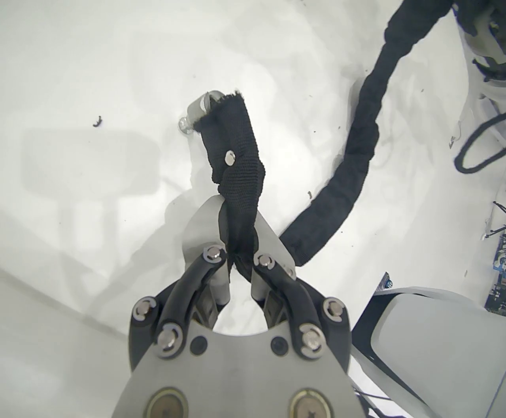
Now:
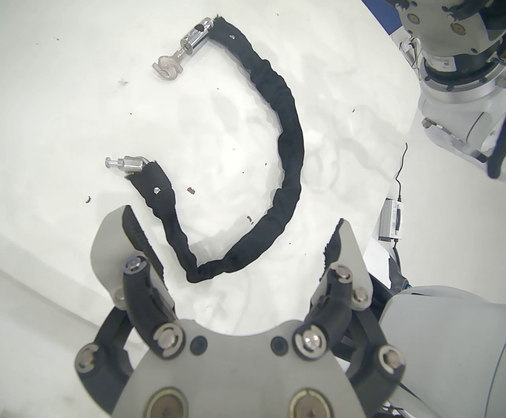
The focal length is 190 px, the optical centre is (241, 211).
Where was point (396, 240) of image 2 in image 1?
hidden
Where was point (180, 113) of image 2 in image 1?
[254, 20]
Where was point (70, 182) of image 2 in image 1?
[69, 85]
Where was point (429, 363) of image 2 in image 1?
[435, 365]
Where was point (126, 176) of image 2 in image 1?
moved
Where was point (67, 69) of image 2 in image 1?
out of view
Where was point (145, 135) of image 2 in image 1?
[201, 37]
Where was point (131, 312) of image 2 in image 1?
on the gripper
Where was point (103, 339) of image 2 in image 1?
on the gripper
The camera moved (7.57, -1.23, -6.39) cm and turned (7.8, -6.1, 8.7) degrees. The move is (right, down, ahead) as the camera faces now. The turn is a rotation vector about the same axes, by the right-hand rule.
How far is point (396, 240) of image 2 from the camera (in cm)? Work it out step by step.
Same point in image 1: hidden, so can't triangulate
Depth ≈ 121.0 cm
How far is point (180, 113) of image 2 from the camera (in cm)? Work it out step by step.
Same point in image 1: (254, 20)
Lens distortion: too large to triangulate
Depth ≈ 21.6 cm
